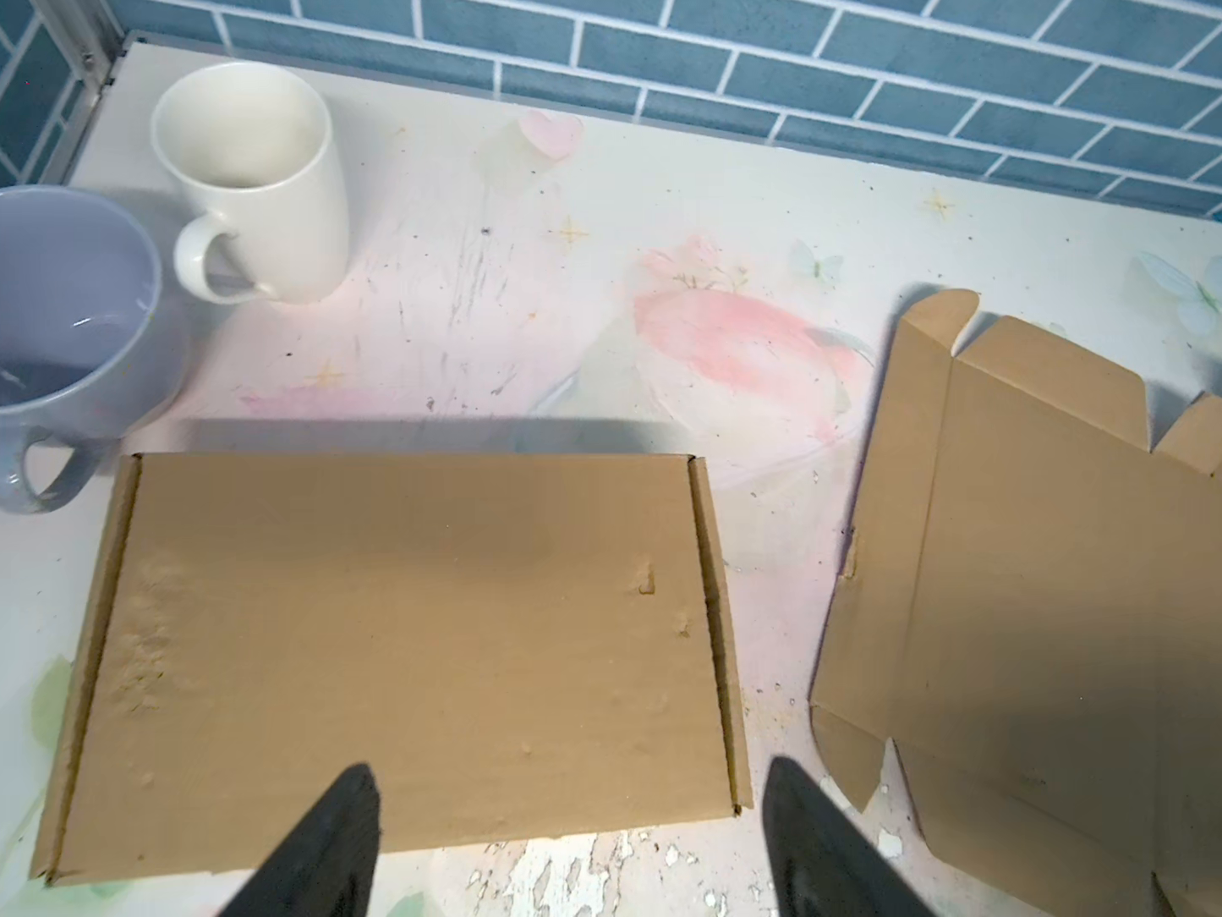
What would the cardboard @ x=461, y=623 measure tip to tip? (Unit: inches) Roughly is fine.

11 inches.

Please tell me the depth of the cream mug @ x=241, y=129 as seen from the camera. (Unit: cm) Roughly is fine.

31 centimetres.

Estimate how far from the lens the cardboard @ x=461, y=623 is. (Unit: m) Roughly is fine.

0.26 metres.

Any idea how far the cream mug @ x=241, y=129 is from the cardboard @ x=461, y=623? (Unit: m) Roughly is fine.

0.28 metres.

